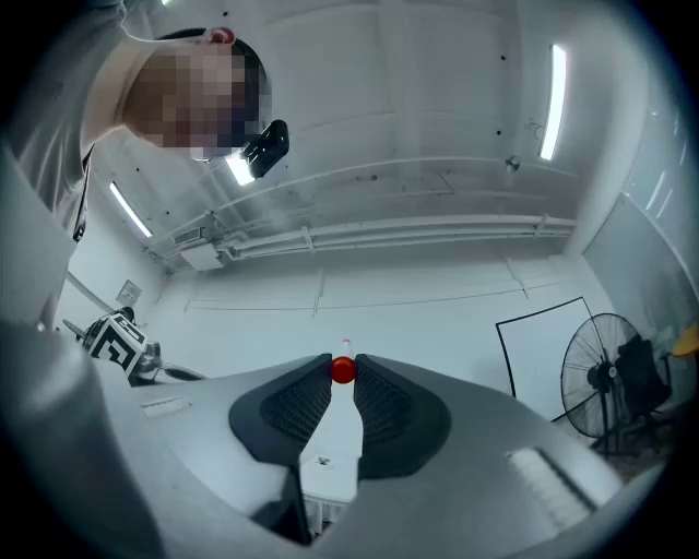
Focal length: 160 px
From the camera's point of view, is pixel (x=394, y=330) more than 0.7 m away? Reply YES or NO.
YES
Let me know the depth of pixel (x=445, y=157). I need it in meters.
Approximately 1.17 m
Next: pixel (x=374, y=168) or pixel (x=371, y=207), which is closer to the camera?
Pixel (x=374, y=168)
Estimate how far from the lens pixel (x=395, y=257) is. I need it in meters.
Approximately 2.05 m
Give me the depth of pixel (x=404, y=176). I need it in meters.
Approximately 2.04 m
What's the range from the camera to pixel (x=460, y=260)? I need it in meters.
Approximately 1.81 m
